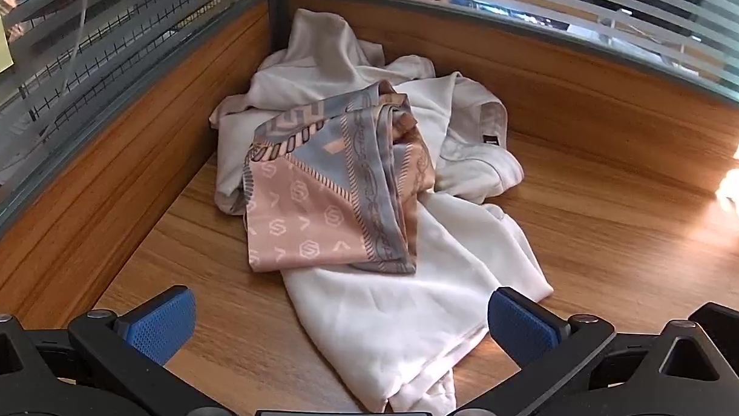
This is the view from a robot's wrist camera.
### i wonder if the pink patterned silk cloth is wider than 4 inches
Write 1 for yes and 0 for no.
1

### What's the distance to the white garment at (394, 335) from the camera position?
12.9 inches

